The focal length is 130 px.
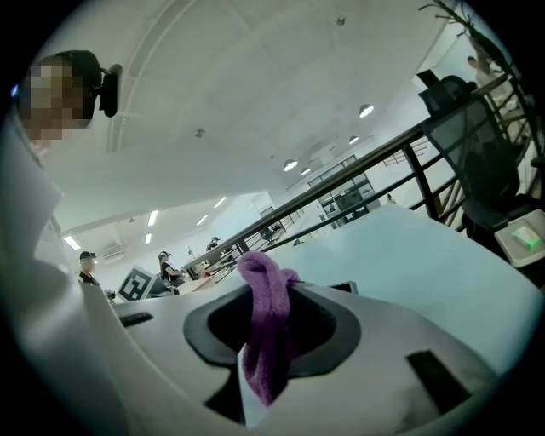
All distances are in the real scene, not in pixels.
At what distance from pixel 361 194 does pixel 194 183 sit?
7806mm

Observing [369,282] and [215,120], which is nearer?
[369,282]

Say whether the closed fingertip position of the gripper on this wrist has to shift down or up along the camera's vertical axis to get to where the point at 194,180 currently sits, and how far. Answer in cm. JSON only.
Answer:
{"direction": "up", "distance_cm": 88.8}

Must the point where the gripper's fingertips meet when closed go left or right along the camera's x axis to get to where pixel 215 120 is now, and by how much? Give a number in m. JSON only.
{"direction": "left", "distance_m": 1.395}

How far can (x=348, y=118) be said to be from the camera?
161.94 inches

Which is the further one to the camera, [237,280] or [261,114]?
[261,114]

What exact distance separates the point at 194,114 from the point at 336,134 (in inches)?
228.75

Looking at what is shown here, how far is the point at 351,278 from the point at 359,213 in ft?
23.53

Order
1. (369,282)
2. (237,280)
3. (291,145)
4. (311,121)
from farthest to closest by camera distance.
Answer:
(291,145), (311,121), (237,280), (369,282)

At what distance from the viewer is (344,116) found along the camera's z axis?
3.95 meters

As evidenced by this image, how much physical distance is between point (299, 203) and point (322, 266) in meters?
0.49

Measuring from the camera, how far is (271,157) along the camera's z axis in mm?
5052

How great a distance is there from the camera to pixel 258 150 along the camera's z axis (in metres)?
4.28

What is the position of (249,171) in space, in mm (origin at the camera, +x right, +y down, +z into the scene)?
(-907, -1561, 4390)

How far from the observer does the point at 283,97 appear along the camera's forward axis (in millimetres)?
2649

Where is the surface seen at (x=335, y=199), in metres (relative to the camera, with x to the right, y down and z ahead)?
(3.585, -0.923, 7.075)

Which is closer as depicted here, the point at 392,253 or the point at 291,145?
the point at 392,253

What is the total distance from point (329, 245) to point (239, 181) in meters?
3.91

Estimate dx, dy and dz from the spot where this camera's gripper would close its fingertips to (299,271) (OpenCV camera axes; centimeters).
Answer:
(10.6, 17.1, 38.0)

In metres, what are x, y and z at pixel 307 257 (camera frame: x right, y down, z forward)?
(0.153, 0.194, 0.566)

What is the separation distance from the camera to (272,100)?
2.63m

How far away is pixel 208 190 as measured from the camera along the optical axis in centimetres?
300.5

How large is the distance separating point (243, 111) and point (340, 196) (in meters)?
6.49

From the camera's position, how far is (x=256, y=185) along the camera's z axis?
15.822 ft

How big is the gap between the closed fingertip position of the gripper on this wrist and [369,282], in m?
0.28

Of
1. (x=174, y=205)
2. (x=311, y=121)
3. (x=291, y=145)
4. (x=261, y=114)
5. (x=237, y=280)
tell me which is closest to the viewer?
(x=237, y=280)

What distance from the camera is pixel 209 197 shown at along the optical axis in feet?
9.92
